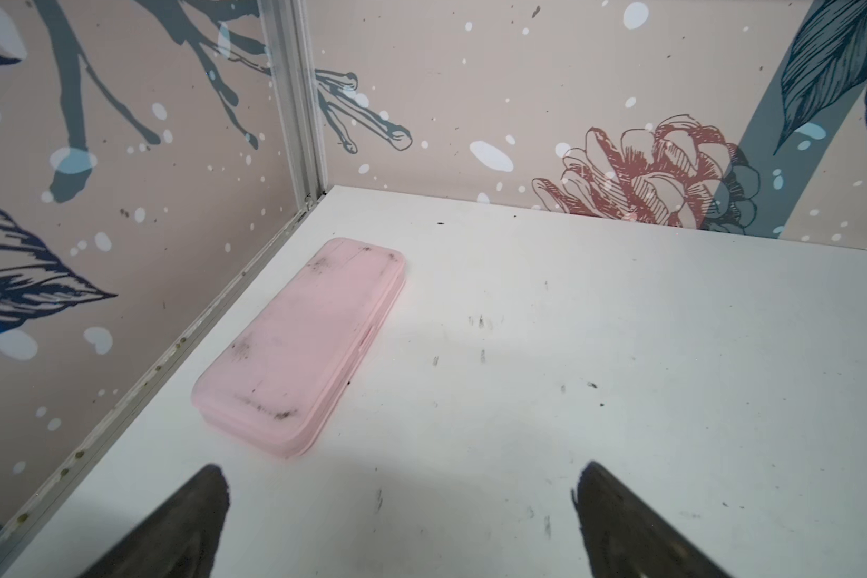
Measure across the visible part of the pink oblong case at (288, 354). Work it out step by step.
Actual size ≈ 19.7 cm
Edge pixels: (240, 438), (354, 240)
Size in pixels = √((354 − 240)² + (438 − 240)²) = 228 px
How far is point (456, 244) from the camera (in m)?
0.417
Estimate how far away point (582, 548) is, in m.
0.197
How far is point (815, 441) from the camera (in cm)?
24.1
